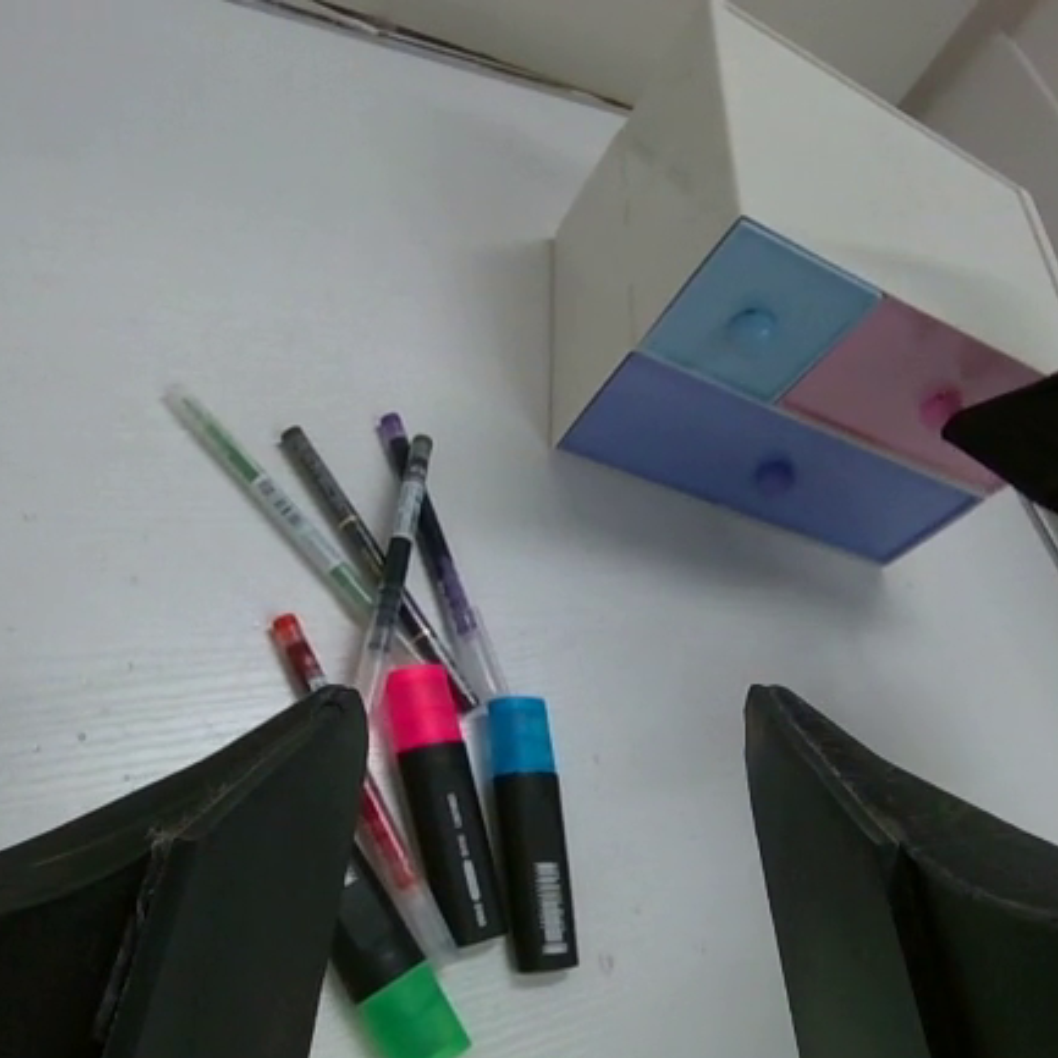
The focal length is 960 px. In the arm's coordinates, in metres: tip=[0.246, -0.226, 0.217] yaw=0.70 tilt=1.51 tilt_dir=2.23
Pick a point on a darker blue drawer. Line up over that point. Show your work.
Darker blue drawer: at (658, 421)
Spot straight below the gripper: (249, 985)
Gap right in the picture ~ 0.135 m
Gap up in the picture ~ 0.271 m
Picture right, in the arm's axes = (cos(yaw), sin(yaw)) = (cos(0.70), sin(0.70)) = (0.765, 0.644)
Picture up, in the arm's axes = (-sin(yaw), cos(yaw)) = (-0.644, 0.765)
Move = gap right * picture right + gap up * picture up = 0.135 * (0.765, 0.644) + 0.271 * (-0.644, 0.765) = (-0.071, 0.294) m
New position = tip + move = (0.246, -0.226) + (-0.071, 0.294) = (0.175, 0.068) m
Length of the move = sqrt((-0.071)**2 + 0.294**2) = 0.302 m
Lined up already (within 0.02 m)? 0.302 >= 0.02, so no
